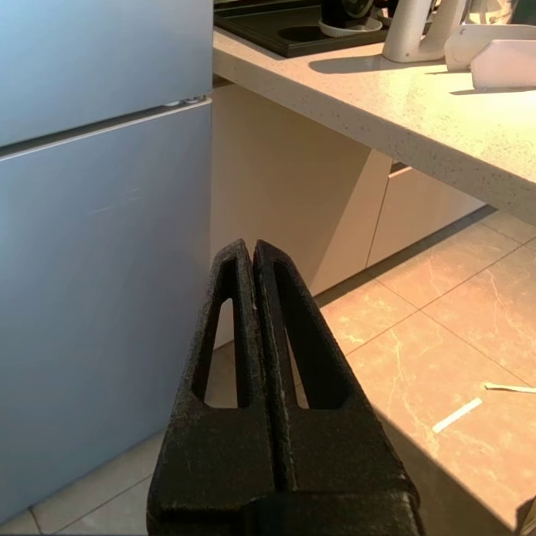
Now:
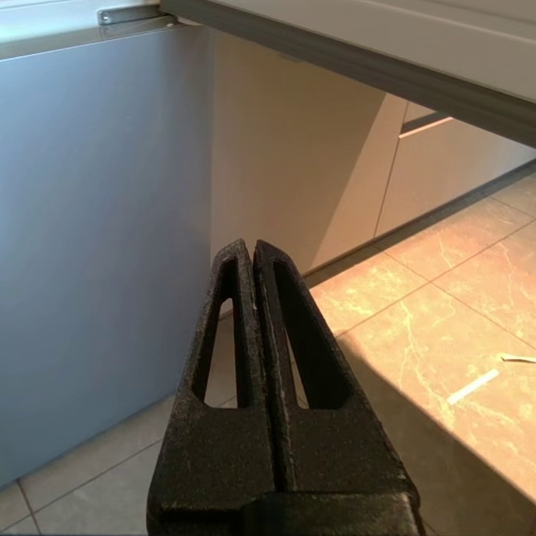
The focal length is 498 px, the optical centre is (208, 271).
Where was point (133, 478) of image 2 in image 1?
[137, 504]
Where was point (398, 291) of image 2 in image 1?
[389, 319]
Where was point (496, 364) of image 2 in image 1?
[480, 392]
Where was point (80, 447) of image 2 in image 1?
[87, 474]
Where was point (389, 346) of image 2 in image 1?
[379, 374]
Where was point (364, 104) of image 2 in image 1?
[355, 151]
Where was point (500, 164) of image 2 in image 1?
hidden
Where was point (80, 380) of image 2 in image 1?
[89, 416]
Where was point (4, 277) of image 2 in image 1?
[21, 333]
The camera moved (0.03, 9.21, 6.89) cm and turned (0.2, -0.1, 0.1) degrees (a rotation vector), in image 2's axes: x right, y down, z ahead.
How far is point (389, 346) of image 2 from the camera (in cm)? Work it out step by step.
Same point in image 1: (379, 374)
Lens distortion: small
Without the rotation = (379, 374) rotated by (-0.2, 0.1, -0.1) degrees = (380, 376)
Disparity in y = 376 - 346 = 30 px
Pixels from centre = 376 - 271 = 105 px
Depth = (focal length * move down - pixels from centre * move ahead) / disparity = (498 * 9.21 - 105 * 6.89) / 30 = (4586.58 - 723.45) / 30 = 3863.13 / 30 = 128.8 cm
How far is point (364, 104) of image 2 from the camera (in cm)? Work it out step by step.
Same point in image 1: (355, 151)
Lens distortion: small
Without the rotation = (355, 151) rotated by (-0.2, 0.1, -0.1) degrees = (356, 153)
Disparity in y = 153 - 104 = 49 px
Pixels from centre = 153 - 271 = -118 px
Depth = (focal length * move down - pixels from centre * move ahead) / disparity = (498 * 9.21 - (-118) * 6.89) / 49 = (4586.58 - (-813.02)) / 49 = 5399.6 / 49 = 110.2 cm
